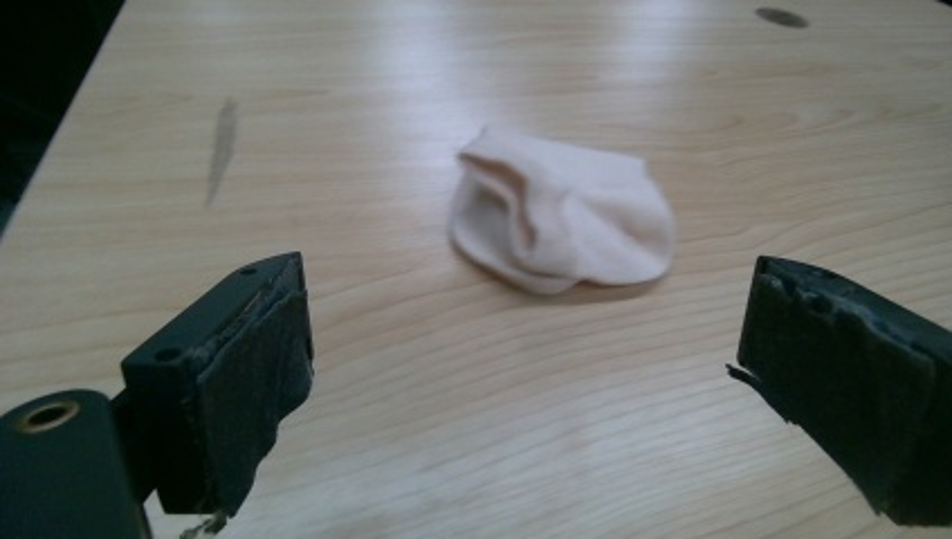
> the pale pink sock how wide
[A] 8.3 inches
[B] 3.8 inches
[C] 1.7 inches
[D] 0.8 inches
[B] 3.8 inches
> Checking: how far is the pale pink sock from my camera right now?
[A] 15.4 inches
[B] 7.4 inches
[C] 3.6 inches
[D] 1.7 inches
[B] 7.4 inches
